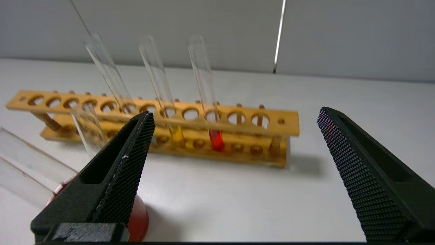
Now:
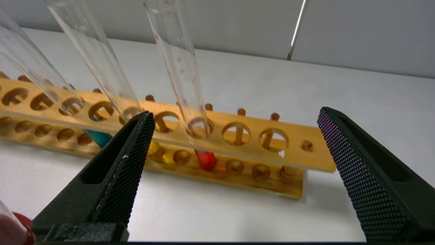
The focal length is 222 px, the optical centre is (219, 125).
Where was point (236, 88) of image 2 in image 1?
[235, 95]
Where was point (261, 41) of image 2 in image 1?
[252, 60]
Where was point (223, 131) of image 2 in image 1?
[228, 116]
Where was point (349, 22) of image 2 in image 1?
[314, 42]
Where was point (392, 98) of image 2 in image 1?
[353, 96]
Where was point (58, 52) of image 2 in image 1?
[96, 78]
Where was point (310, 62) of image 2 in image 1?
[290, 73]
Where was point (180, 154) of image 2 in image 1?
[198, 143]
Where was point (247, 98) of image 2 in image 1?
[244, 102]
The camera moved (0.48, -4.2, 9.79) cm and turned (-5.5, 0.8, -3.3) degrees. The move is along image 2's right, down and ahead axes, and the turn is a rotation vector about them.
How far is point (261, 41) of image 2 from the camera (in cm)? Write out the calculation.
Same point in image 1: (252, 60)
Lens distortion: small
Without the rotation = (252, 60) rotated by (5.5, -0.8, 3.3) degrees = (254, 38)
Parallax in x = 254 − 261 = -7 px, too small to triangulate
Depth ≈ 33.6 cm
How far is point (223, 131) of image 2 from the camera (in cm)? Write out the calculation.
Same point in image 1: (228, 116)
Lens distortion: small
Without the rotation = (228, 116) rotated by (5.5, -0.8, 3.3) degrees = (226, 95)
Parallax in y = 95 − 131 = -36 px
Pixels from centre = 95 − 125 = -30 px
Depth = (focal length × move down − pixels from centre × move ahead) ÷ parallax = (222 × (-4.2) − (-30) × 9.79) ÷ (-36) = (-932.4 − (-293.7)) ÷ (-36) = -638.7 ÷ (-36) = 17.7 cm
